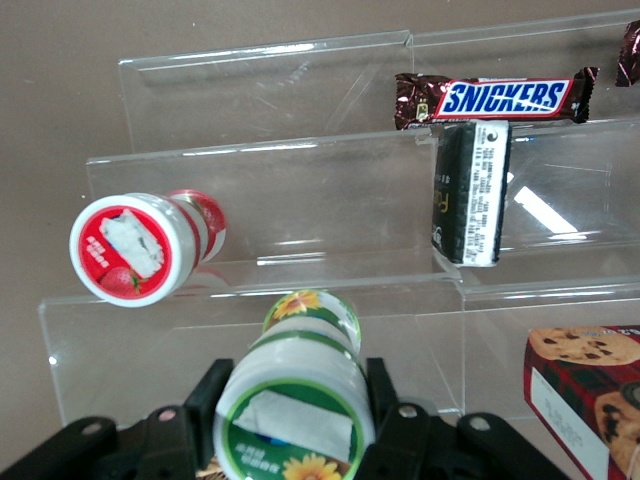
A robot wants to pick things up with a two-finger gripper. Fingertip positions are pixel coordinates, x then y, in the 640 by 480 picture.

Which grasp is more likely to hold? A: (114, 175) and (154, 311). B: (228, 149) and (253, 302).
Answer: A

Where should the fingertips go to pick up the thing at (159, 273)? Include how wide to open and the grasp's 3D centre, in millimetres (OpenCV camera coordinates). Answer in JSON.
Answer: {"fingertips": [[127, 174], [183, 305]], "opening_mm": 77, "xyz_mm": [-91, 1, 208]}

